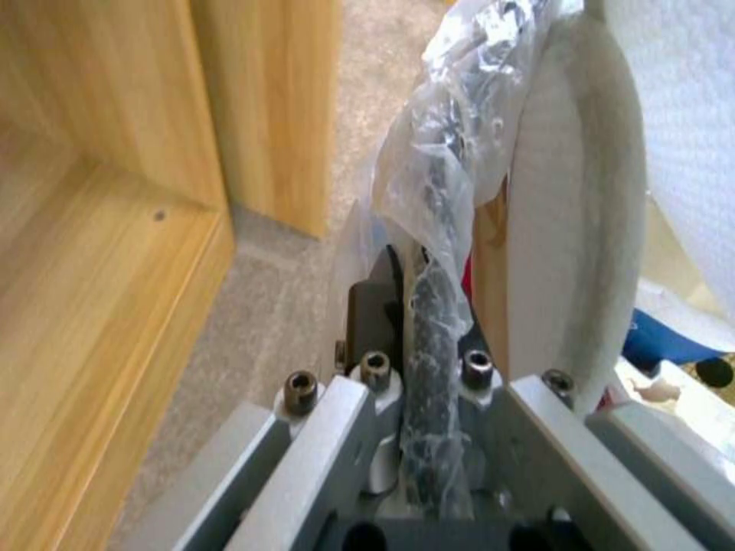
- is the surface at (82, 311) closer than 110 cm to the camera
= yes
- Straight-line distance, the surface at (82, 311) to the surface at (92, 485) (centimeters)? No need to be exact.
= 15
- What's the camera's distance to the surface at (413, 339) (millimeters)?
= 106
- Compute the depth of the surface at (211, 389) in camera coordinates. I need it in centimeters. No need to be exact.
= 51
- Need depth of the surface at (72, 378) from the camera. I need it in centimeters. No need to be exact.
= 41
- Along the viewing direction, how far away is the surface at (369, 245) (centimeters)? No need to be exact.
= 15
